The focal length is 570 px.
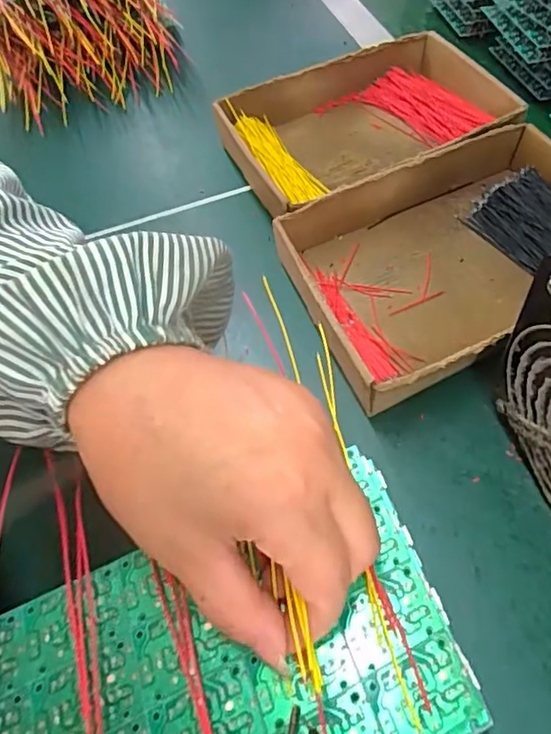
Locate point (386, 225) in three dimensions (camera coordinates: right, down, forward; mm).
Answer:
(87, -111, 422)

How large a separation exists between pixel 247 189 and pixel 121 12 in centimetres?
25.7

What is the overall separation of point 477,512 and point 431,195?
0.786 feet

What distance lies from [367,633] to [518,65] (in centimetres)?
52.8

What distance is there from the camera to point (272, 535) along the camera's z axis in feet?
0.63

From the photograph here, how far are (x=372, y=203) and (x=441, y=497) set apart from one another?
0.703 feet

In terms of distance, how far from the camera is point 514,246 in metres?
0.40

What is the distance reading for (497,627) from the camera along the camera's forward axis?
30.2 cm

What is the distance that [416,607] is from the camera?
0.23m

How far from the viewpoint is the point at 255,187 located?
0.46m

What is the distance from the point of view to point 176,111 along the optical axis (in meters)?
0.53

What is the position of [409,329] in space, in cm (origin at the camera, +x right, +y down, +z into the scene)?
(9.3, -2.7, 38.2)

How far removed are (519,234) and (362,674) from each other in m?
0.30

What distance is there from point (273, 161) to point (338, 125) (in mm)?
85

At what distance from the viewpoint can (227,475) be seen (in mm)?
191

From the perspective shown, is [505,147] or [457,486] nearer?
[457,486]

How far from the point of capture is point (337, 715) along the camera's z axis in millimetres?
224

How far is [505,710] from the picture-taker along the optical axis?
287 mm

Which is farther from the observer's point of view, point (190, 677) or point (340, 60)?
point (340, 60)

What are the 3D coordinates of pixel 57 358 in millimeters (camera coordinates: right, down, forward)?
(-73, -6, 214)

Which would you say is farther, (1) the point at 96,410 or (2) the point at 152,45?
(2) the point at 152,45

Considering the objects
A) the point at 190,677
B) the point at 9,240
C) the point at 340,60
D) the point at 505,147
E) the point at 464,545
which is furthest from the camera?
the point at 340,60

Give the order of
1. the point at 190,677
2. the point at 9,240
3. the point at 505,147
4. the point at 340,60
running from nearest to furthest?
1. the point at 190,677
2. the point at 9,240
3. the point at 505,147
4. the point at 340,60
